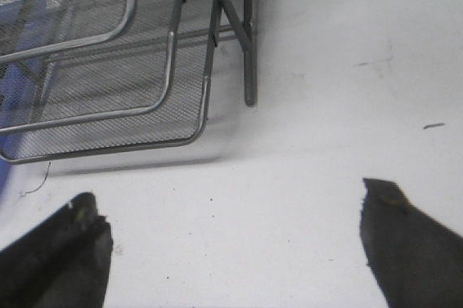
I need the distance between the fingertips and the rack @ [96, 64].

That's about 41.3 centimeters.

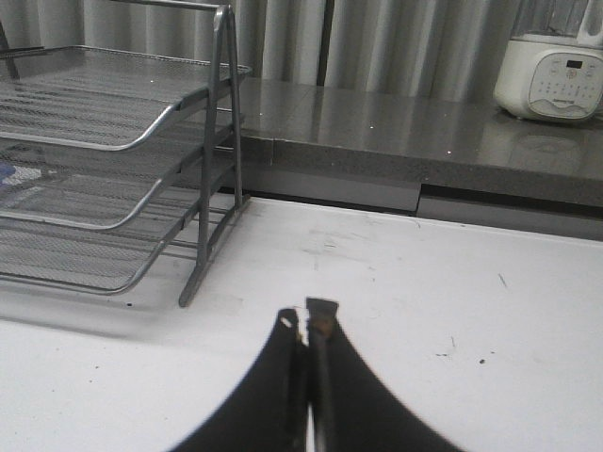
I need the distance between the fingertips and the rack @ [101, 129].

That's about 34.8 centimeters.

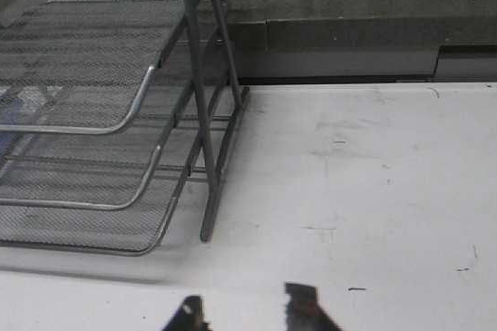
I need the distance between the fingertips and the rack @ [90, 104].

That's about 29.2 centimeters.

